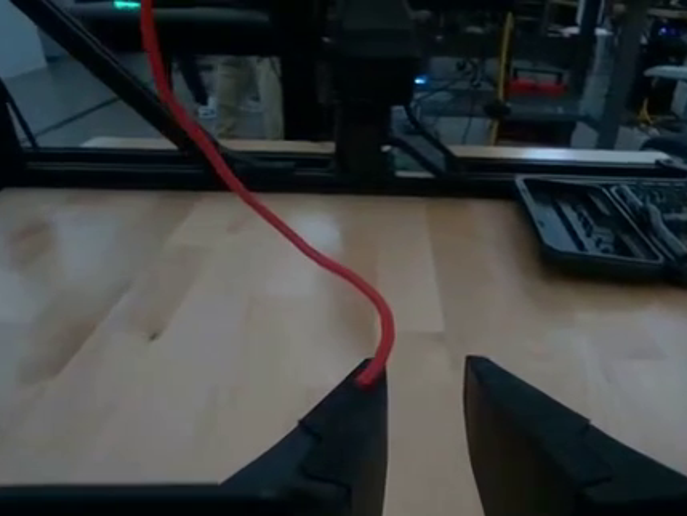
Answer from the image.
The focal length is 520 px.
For the fingertips to be even with the dark tool case at (654,225), the arm must advance 12 inches.
Laterally, the dark tool case at (654,225) lies away from the gripper tips by 8 inches to the right.
